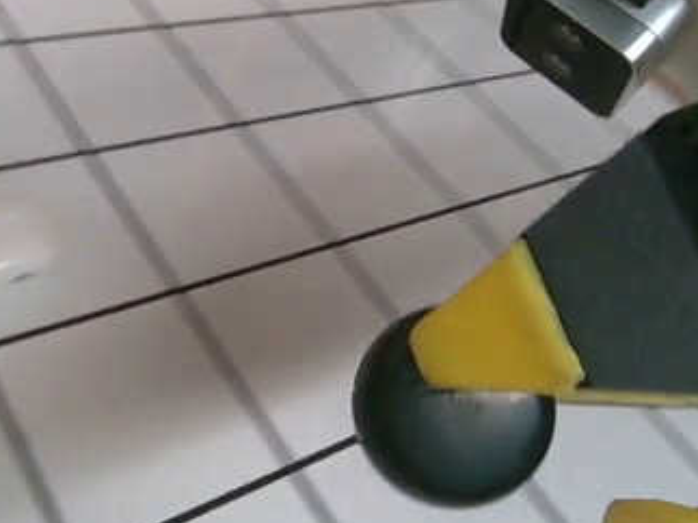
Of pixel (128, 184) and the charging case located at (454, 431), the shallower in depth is the charging case located at (454, 431).
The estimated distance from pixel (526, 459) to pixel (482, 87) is 45.5 centimeters.
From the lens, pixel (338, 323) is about 42.6 centimeters away.
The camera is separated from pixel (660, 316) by 19.2 centimeters.
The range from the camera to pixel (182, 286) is 40.4 centimeters.
